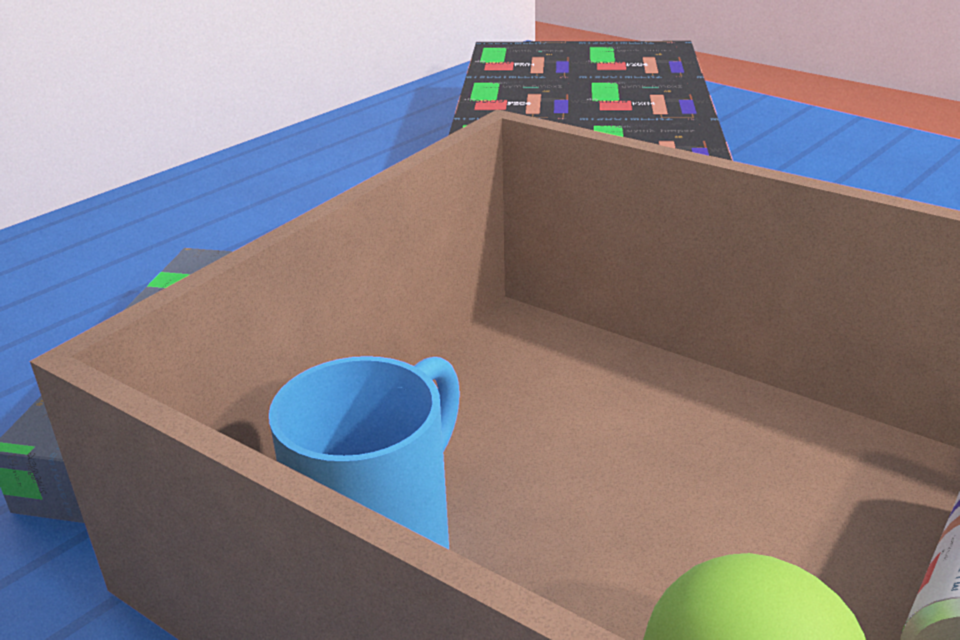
Q: Does the gap between the lens and pixel 578,240 exceed 40 centimeters? (yes/no)
A: Yes
Q: Can you measure pixel 898,40 to pixel 517,310?
A: 259 centimeters
Q: Now determine: pixel 401,238 or pixel 517,310, which is farther from the camera?
A: Pixel 517,310
Q: Estimate the camera's range to pixel 616,403.
A: 51 centimeters
Q: depth of pixel 203,98
A: 80 centimeters
Q: Tell me the distance between the camera and pixel 898,40.
A: 275 centimeters
